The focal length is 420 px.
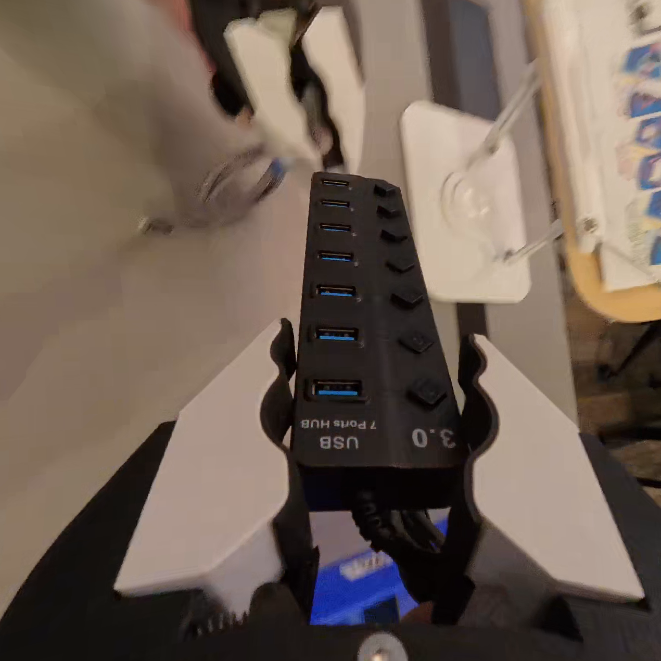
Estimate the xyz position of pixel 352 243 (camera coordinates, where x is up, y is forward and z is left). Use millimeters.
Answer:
(33, 169, -11)

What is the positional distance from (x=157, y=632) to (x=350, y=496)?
5.4cm

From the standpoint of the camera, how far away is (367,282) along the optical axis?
0.492 ft

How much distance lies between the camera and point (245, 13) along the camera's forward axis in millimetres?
253

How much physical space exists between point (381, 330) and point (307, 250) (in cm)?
5.0

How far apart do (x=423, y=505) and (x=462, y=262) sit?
16.40 inches

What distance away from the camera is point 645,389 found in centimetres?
181.1

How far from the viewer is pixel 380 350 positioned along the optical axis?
0.410 ft

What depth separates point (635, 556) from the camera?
5.7cm

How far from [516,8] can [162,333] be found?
64.8cm

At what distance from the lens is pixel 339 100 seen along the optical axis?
0.866 feet

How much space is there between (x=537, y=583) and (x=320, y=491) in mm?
56

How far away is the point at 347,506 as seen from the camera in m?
0.10

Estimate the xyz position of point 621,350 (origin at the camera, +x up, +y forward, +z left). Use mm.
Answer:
(-98, 1776, -1353)

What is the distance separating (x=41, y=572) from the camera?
65 mm

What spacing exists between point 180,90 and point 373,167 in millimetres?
187

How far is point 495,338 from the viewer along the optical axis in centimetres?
48.3

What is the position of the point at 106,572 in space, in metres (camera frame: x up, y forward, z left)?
(-0.037, 0.064, 0.033)
